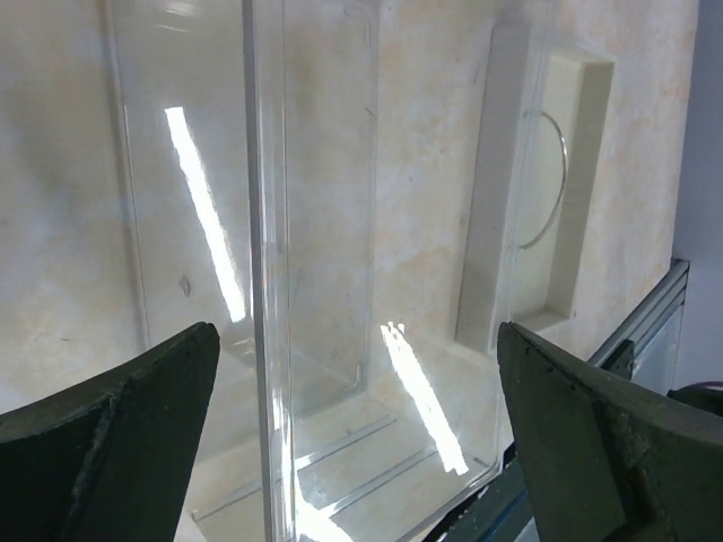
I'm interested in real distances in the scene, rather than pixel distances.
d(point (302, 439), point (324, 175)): 15.9 centimeters.
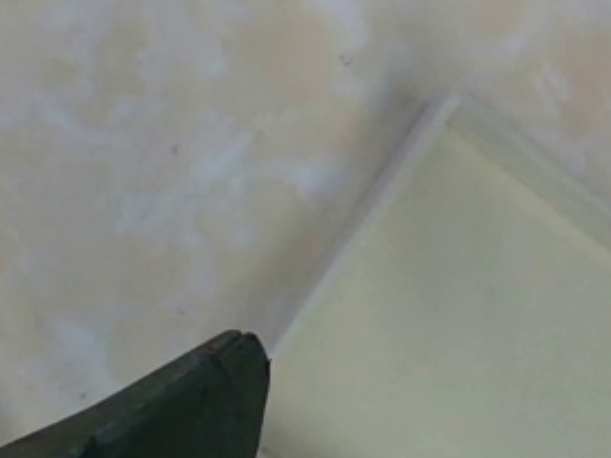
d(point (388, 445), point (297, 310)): 5.4 centimeters.
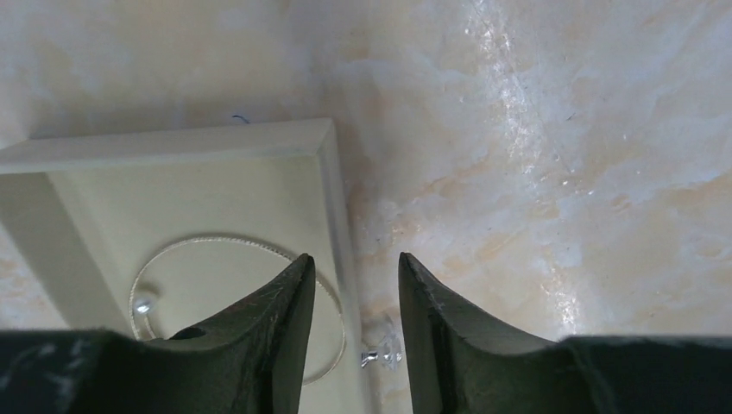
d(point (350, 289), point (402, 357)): 5.6 centimeters.
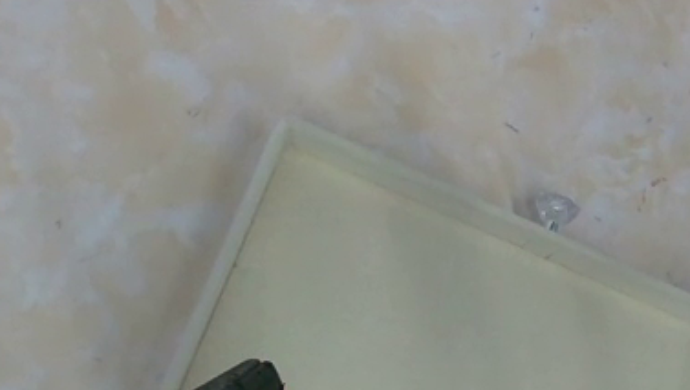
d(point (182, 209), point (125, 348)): 5.6 centimeters.
